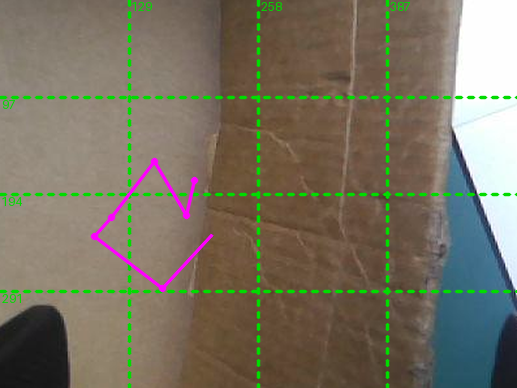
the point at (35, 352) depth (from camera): 10.7 cm
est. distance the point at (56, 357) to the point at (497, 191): 19.3 cm
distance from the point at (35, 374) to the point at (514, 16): 22.6 cm
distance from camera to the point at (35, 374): 10.8 cm
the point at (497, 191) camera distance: 25.5 cm
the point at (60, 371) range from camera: 11.9 cm
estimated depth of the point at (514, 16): 25.5 cm
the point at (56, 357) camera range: 11.7 cm
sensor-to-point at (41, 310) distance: 11.6 cm
